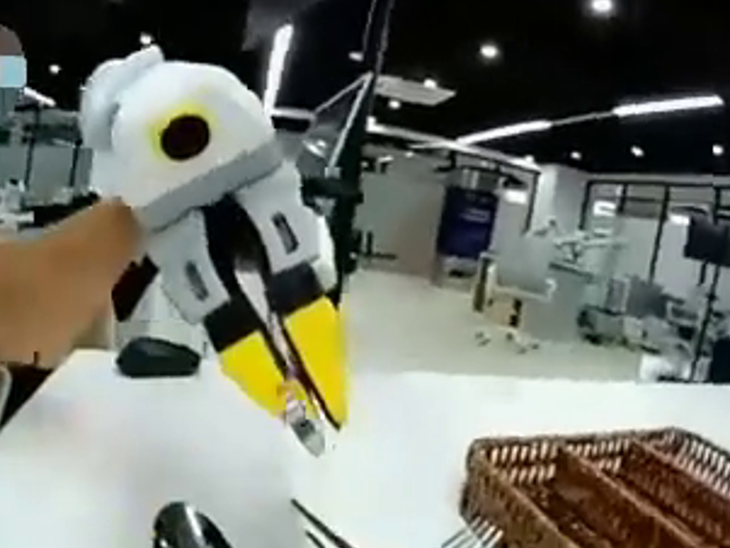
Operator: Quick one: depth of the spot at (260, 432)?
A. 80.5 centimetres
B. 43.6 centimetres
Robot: B
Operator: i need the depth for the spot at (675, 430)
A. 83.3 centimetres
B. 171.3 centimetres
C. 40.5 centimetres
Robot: C
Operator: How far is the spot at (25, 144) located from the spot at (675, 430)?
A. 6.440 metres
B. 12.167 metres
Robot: A
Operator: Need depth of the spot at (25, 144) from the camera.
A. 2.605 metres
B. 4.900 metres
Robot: B
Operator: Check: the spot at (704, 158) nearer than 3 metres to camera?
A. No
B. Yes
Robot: A
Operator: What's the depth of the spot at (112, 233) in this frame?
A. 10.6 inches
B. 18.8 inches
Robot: A
